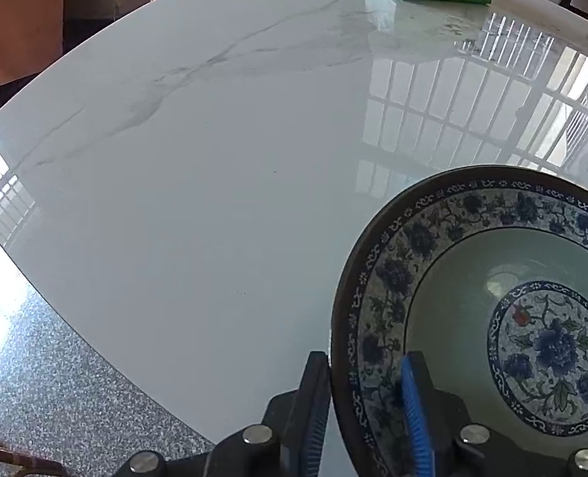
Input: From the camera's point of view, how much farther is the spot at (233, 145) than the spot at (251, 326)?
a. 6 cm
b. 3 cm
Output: a
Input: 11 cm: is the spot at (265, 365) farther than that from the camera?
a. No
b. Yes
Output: b
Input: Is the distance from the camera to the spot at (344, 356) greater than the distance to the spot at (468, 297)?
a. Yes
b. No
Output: b
